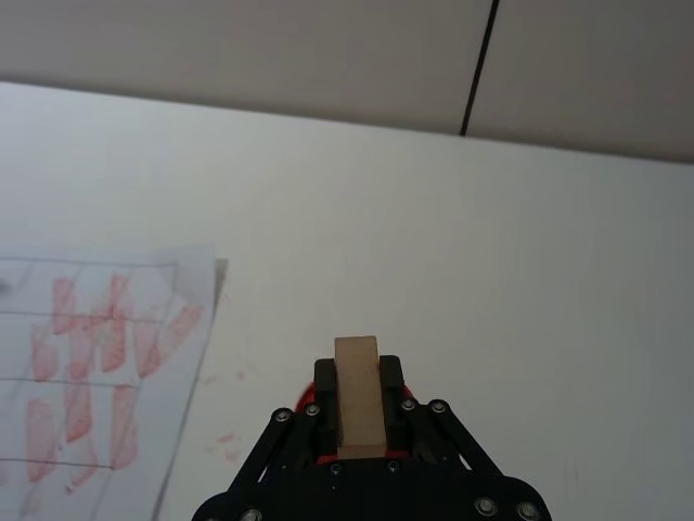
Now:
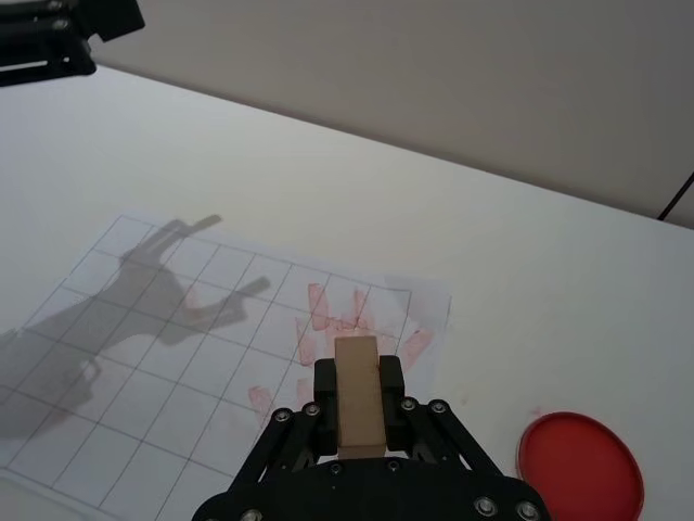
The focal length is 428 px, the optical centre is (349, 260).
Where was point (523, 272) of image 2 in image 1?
[310, 218]
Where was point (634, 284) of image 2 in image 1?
[430, 207]
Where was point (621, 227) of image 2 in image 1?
[419, 150]
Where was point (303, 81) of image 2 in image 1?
[53, 45]
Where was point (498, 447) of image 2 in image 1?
hidden
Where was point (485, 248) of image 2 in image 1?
[268, 198]
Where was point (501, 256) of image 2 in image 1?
[287, 204]
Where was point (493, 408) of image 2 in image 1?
[270, 377]
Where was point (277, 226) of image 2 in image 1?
[17, 219]
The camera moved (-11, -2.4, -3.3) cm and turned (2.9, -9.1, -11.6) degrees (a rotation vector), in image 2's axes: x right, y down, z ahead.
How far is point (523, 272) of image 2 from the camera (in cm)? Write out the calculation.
Same point in image 1: (310, 218)
Lens distortion: small
Corrected for the turn = (310, 218) rotated by (-2.9, 9.1, 11.6) degrees = (385, 240)
Disparity in x = 385 - 523 = -138 px
Pixels from centre = 385 - 349 = 36 px
Depth = (focal length · move right - pixels from centre · move ahead) / disparity = (428 · (-11) - 36 · (-3.3)) / (-138) = (-4708 - (-118.8)) / (-138) = -4589.2 / (-138) = 33.3 cm
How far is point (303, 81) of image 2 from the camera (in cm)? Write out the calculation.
Same point in image 1: (53, 45)
Lens distortion: small
Corrected for the turn = (53, 45) rotated by (-2.9, 9.1, 11.6) degrees = (190, 45)
Disparity in x = 190 - 303 = -113 px
Pixels from centre = 190 - 349 = -159 px
Depth = (focal length · move right - pixels from centre · move ahead) / disparity = (428 · (-11) - (-159) · (-3.3)) / (-113) = (-4708 - 524.7) / (-113) = -5232.7 / (-113) = 46.3 cm
